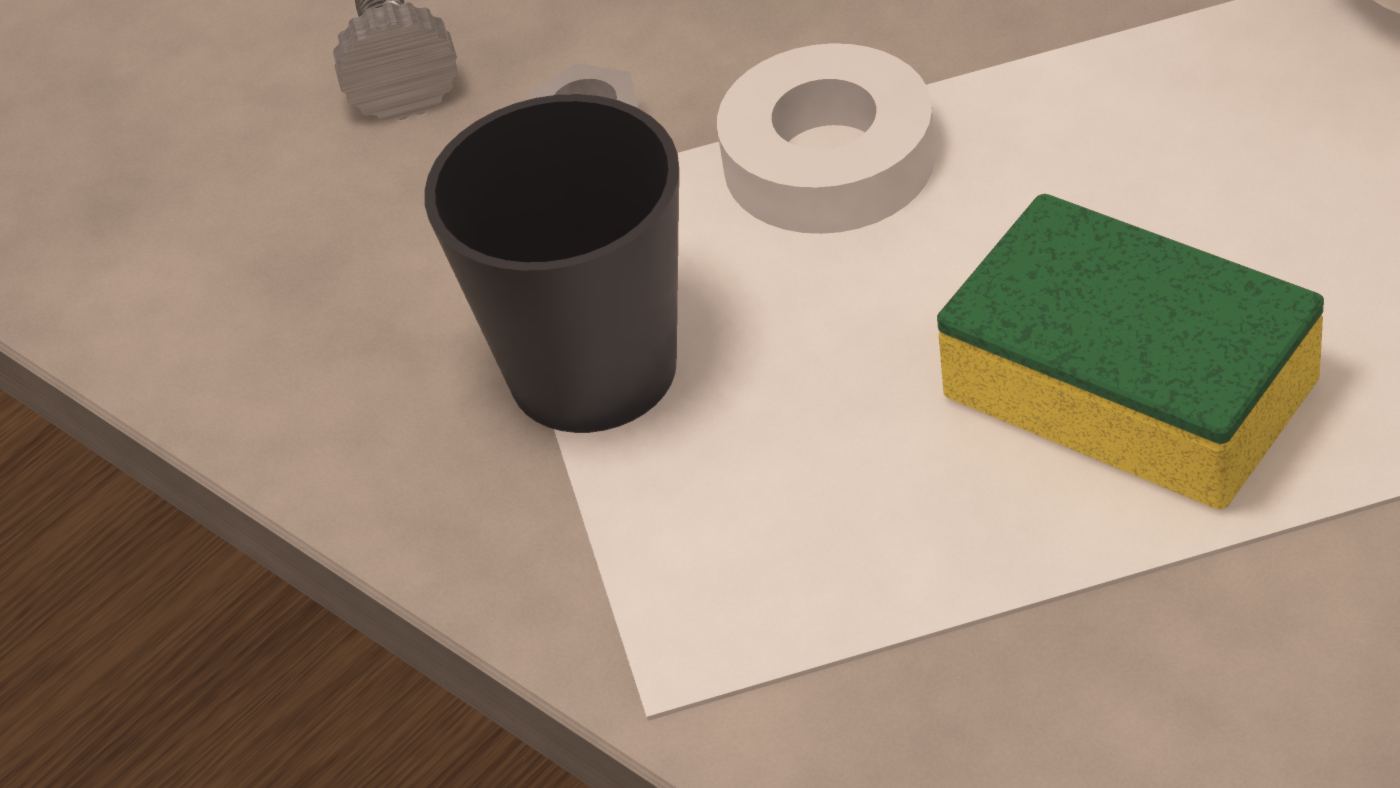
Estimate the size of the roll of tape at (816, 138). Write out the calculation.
Actual size: about 6.4 cm
Opposite edges: (720, 147), (933, 129)
Size in pixels = sqrt((933 - 720)^2 + (147 - 129)^2) = 214 px
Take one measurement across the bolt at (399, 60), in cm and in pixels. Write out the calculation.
Actual size: about 3.8 cm
Opposite edges: (335, 60), (455, 60)
Size in pixels = 455 - 335 = 120 px
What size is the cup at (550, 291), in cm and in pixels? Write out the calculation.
Actual size: about 9.4 cm
Opposite edges: (548, 427), (553, 95)
Size in pixels = sqrt((553 - 548)^2 + (427 - 95)^2) = 332 px
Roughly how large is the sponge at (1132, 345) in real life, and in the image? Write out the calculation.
Actual size: about 9.6 cm
Opposite edges: (968, 277), (1294, 412)
Size in pixels = sqrt((1294 - 968)^2 + (412 - 277)^2) = 353 px
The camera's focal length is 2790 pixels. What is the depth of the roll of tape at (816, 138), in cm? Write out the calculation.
Distance = focal length * actual size / size in pixels = 2790 * 6.4 / 214 = 83.4 cm
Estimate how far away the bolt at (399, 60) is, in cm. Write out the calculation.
Distance = focal length * actual size / size in pixels = 2790 * 3.8 / 120 = 88.3 cm
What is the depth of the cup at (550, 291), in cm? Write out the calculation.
Distance = focal length * actual size / size in pixels = 2790 * 9.4 / 332 = 79.0 cm
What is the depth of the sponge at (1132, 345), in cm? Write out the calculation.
Distance = focal length * actual size / size in pixels = 2790 * 9.6 / 353 = 75.9 cm
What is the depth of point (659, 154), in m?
0.765
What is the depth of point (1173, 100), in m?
0.859
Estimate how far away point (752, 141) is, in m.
0.841
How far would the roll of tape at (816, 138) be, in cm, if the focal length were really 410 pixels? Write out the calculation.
Distance = focal length * actual size / size in pixels = 410 * 6.4 / 214 = 12.3 cm
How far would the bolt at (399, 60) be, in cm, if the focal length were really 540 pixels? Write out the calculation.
Distance = focal length * actual size / size in pixels = 540 * 3.8 / 120 = 17.1 cm
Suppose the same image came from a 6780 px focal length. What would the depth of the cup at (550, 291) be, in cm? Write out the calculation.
Distance = focal length * actual size / size in pixels = 6780 * 9.4 / 332 = 192.0 cm
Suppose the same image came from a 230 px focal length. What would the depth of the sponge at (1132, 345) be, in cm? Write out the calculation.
Distance = focal length * actual size / size in pixels = 230 * 9.6 / 353 = 6.3 cm
